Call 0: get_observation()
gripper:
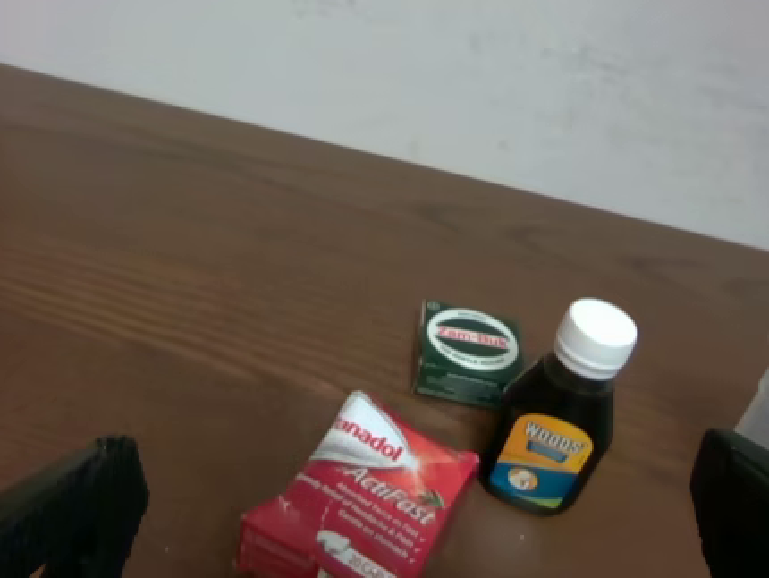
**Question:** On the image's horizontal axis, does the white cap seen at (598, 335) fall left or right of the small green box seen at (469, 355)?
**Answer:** right

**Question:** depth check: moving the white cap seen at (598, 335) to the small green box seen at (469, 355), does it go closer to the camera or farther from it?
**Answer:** farther

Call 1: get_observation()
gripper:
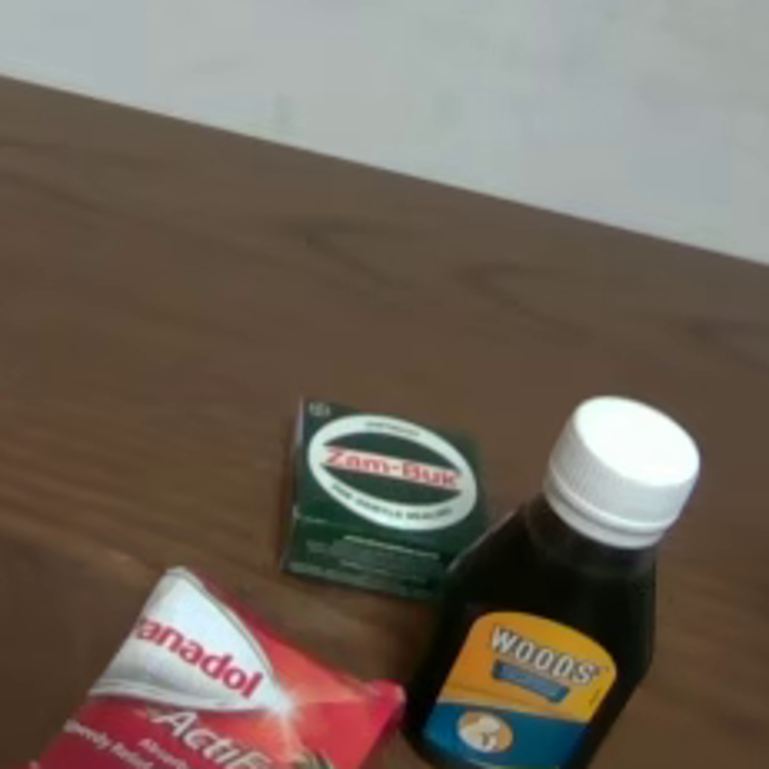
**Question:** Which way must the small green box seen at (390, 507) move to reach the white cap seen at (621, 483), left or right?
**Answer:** right

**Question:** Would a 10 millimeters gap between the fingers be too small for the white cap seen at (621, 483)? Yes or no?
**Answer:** yes

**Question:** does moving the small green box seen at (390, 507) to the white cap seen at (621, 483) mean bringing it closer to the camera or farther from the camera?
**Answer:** closer

